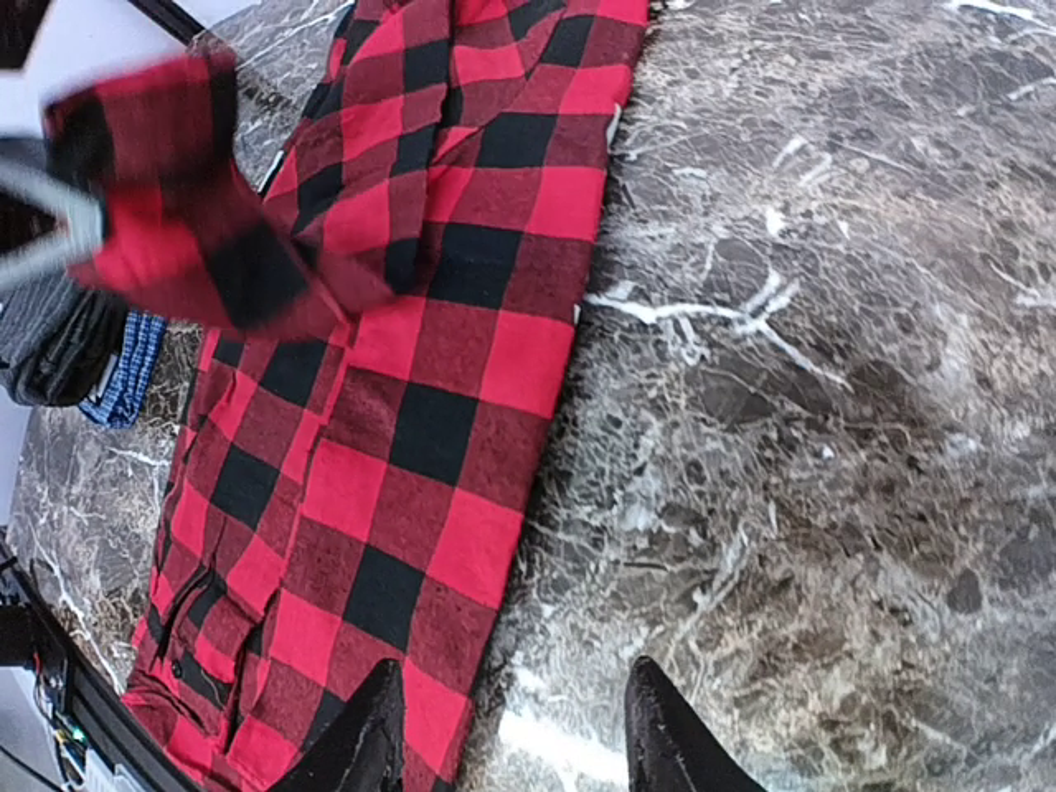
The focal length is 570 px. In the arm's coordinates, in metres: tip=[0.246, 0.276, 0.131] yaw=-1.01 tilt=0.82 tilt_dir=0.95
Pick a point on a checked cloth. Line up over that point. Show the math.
Checked cloth: pixel (386, 306)
Going straight down, the gripper lands at: (637, 619)
Error right in the picture ≈ -0.106 m
Error up in the picture ≈ 0.140 m
Picture right, in the arm's axes = (cos(yaw), sin(yaw)) = (cos(-1.01), sin(-1.01)) = (0.532, -0.847)
Picture up, in the arm's axes = (-sin(yaw), cos(yaw)) = (0.847, 0.532)
Move = error right × picture right + error up × picture up = -0.106 × (0.532, -0.847) + 0.140 × (0.847, 0.532) = (0.062, 0.164) m
New position = tip + move = (0.246, 0.276) + (0.062, 0.164) = (0.308, 0.440) m
Length of the move = √(0.062² + 0.164²) = 0.175 m
Lined up before moving (within 0.02 m)? 0.175 ≥ 0.02, so no
